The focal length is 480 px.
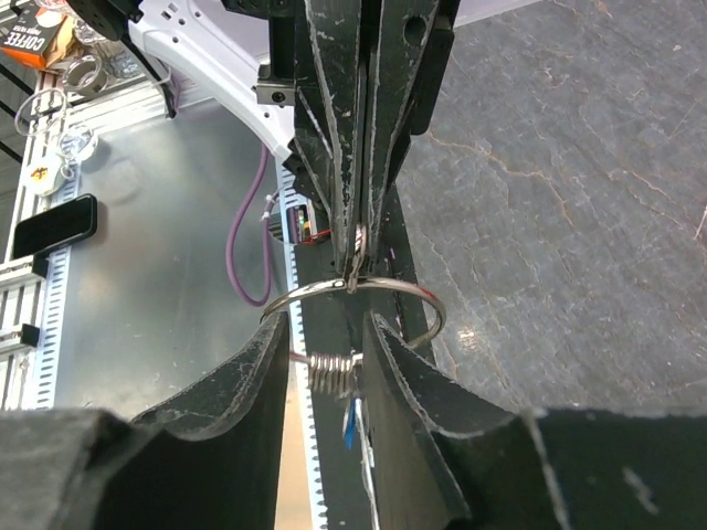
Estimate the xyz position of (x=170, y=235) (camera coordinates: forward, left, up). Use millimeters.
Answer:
(667, 261, 42)

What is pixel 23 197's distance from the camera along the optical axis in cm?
77.0

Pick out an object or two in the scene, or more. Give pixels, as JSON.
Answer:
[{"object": "blue-headed key", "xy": [350, 424]}, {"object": "keyring", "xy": [352, 289]}, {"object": "small wire coil", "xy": [334, 372]}]

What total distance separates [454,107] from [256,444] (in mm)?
636

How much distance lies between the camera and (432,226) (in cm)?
58.5

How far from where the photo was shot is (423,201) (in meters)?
0.601

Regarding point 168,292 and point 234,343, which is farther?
point 168,292

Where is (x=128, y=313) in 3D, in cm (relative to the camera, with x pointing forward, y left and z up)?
(63.3, 30.6, -6.5)

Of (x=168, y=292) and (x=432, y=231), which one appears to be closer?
(x=432, y=231)

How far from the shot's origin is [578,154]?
0.579 meters

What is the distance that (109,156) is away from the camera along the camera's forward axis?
2.493 ft

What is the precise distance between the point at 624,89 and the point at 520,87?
12.1cm

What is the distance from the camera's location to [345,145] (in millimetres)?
159

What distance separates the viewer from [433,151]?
0.625m

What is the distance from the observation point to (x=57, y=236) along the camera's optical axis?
699 millimetres

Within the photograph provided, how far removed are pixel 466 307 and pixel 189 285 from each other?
14.09 inches

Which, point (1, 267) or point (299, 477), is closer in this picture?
point (299, 477)

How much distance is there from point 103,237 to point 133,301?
5.12 inches
